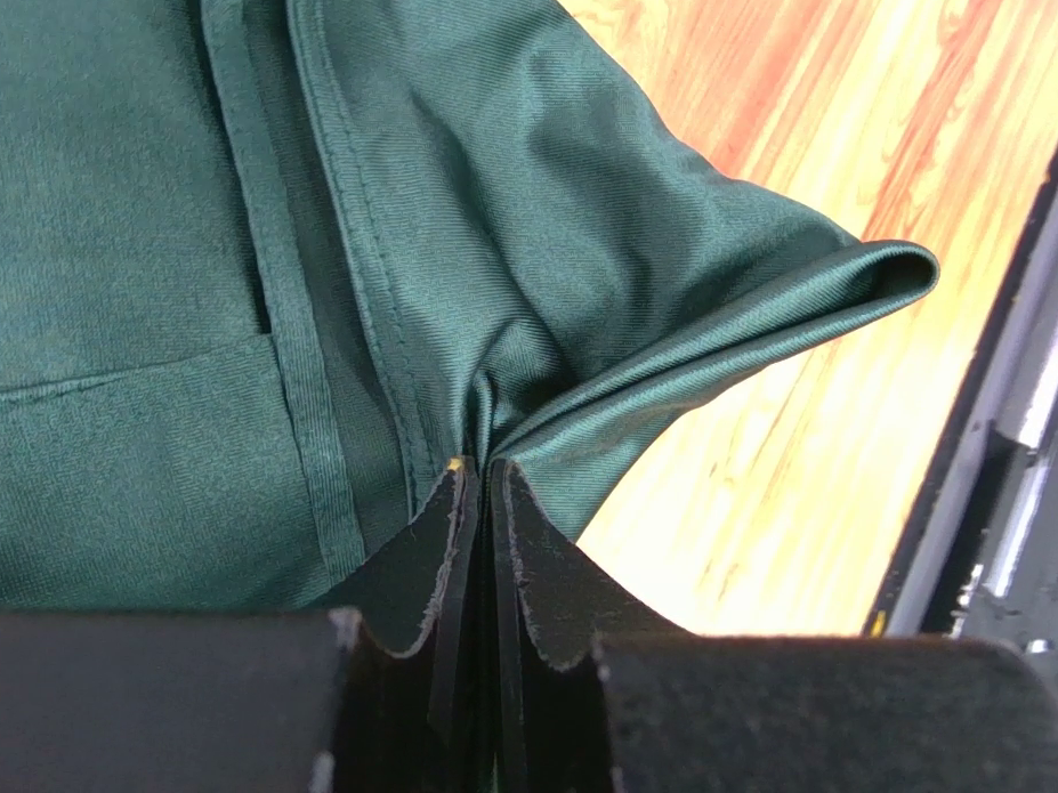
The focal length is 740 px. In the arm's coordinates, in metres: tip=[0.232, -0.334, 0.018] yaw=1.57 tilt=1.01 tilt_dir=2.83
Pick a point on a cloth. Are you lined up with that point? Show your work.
Cloth: pixel (225, 241)
Where the gripper would land, going straight down: (456, 479)
Offset right in the picture: about -0.049 m
Offset up in the picture: about 0.046 m
Picture right, in the arm's axes = (cos(yaw), sin(yaw)) = (cos(1.57), sin(1.57)) = (0.001, 1.000)
Picture up, in the arm's axes = (-sin(yaw), cos(yaw)) = (-1.000, 0.001)
Move = offset right * picture right + offset up * picture up = -0.049 * (0.001, 1.000) + 0.046 * (-1.000, 0.001) = (-0.046, -0.049) m
New position = tip + move = (0.232, -0.334) + (-0.046, -0.049) = (0.186, -0.383) m
Length of the move = sqrt((-0.046)^2 + (-0.049)^2) = 0.067 m
Lined up (within 0.02 m)? 0.067 >= 0.02, so no
